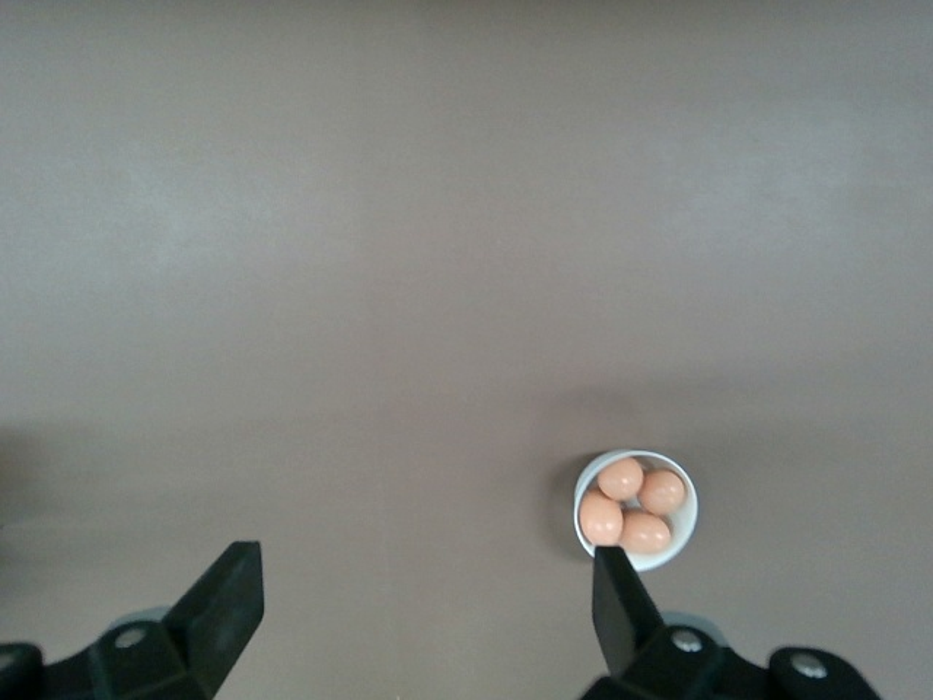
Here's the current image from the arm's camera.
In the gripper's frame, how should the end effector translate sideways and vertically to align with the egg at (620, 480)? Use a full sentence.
It's 153mm to the right and 100mm down in the gripper's frame.
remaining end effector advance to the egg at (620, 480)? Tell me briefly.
It's 347mm.
